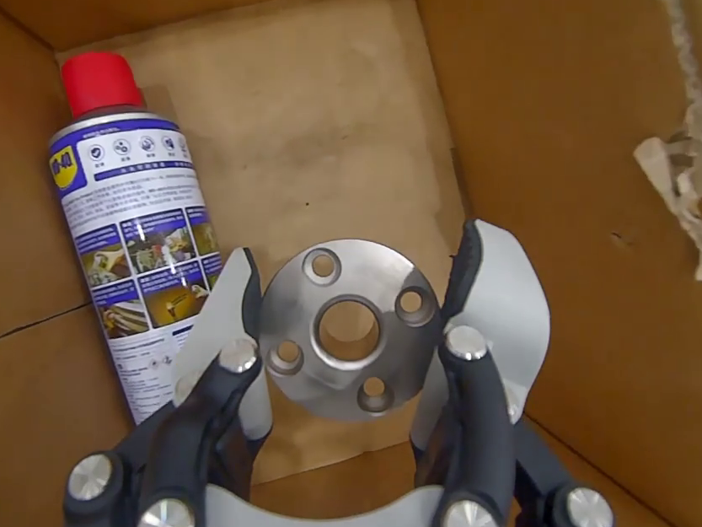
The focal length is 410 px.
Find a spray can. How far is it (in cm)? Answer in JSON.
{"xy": [123, 171], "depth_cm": 17.6}
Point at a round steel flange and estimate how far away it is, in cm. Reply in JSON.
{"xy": [373, 375], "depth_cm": 11.8}
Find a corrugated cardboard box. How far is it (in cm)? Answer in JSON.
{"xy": [512, 69], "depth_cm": 17.4}
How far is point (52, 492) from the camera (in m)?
0.14
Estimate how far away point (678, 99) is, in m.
0.11
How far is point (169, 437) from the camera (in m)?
0.07
